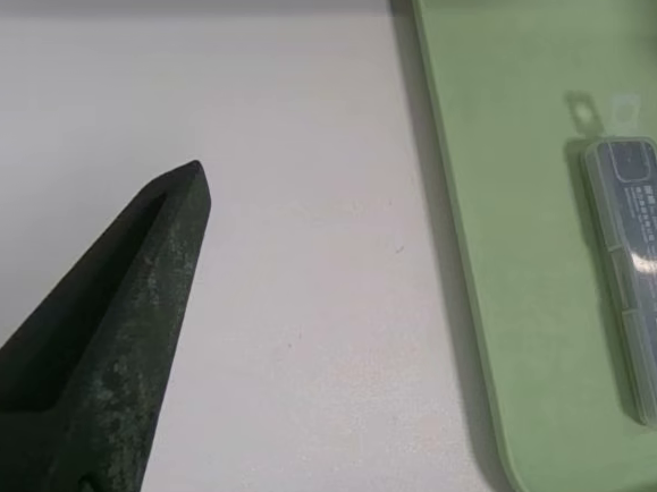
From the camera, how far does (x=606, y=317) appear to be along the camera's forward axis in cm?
30.6

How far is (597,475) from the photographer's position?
0.946 ft

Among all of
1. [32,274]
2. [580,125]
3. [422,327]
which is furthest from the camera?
[580,125]

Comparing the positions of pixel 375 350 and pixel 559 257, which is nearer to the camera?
pixel 375 350

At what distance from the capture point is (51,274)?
26.4 centimetres

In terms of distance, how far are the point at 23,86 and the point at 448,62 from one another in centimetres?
16.9

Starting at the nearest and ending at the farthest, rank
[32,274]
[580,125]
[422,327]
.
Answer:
[32,274]
[422,327]
[580,125]

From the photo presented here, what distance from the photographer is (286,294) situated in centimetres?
28.0

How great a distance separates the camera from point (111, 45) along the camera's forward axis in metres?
0.288

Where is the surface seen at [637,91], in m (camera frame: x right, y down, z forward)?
(0.151, -0.076, 0.339)

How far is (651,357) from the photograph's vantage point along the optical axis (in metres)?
0.290

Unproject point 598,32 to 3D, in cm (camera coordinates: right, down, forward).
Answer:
(13.3, -10.5, 34.2)

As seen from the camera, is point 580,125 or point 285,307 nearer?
point 285,307

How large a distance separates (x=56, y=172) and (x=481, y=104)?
17.3 cm

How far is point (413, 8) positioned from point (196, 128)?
110 millimetres

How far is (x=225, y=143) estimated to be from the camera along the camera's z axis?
0.947 ft

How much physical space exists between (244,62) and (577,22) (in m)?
0.164

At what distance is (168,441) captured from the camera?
260 millimetres

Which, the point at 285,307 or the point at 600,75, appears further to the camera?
the point at 600,75

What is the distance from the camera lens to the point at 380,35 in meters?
0.316

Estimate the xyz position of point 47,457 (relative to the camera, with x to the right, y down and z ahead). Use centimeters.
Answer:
(-2.6, 1.9, 7.2)

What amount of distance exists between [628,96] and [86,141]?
242 mm

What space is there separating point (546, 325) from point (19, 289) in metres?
0.198
